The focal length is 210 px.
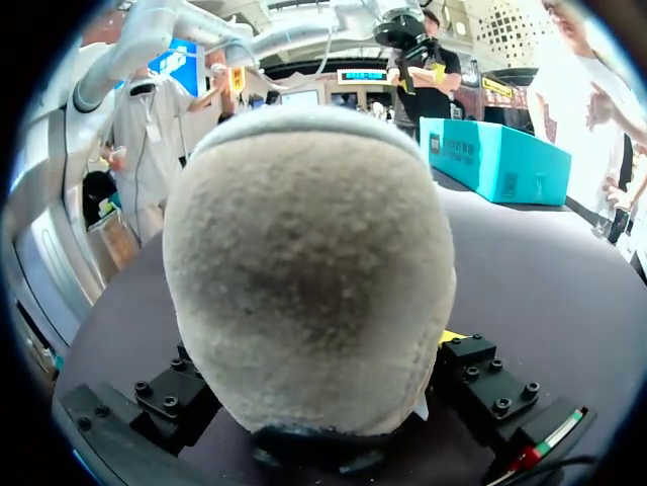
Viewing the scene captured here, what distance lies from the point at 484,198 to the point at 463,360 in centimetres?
36.6

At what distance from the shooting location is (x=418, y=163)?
4.2cm

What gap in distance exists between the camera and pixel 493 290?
0.472ft

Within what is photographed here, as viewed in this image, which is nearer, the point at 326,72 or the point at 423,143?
the point at 423,143

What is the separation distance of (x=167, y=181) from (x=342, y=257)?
115.3 centimetres

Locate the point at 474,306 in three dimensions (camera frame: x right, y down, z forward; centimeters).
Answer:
(10.5, 4.4, 13.5)

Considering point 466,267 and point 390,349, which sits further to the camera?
point 466,267

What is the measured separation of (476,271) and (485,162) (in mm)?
255

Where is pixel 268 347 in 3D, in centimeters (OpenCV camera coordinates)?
(-1.5, 2.2, 4.1)

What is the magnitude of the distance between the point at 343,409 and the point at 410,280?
3.7 cm

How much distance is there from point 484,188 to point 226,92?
199.85 inches

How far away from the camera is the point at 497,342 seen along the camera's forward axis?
0.104 meters

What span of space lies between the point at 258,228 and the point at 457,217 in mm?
288

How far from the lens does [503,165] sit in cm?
25.7

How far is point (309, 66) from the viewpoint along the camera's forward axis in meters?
4.704

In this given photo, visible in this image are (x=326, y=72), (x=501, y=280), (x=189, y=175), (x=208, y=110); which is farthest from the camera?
(x=326, y=72)

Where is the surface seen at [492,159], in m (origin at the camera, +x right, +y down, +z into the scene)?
(0.266, -0.153, 0.269)

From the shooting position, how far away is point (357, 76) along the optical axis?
15.440 ft

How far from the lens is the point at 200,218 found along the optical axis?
1.46 inches

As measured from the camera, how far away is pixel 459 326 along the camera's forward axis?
12.3cm

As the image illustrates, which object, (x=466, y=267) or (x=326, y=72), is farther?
(x=326, y=72)

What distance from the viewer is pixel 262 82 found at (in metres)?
4.509

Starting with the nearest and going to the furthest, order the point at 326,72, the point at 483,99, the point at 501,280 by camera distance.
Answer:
the point at 501,280, the point at 483,99, the point at 326,72
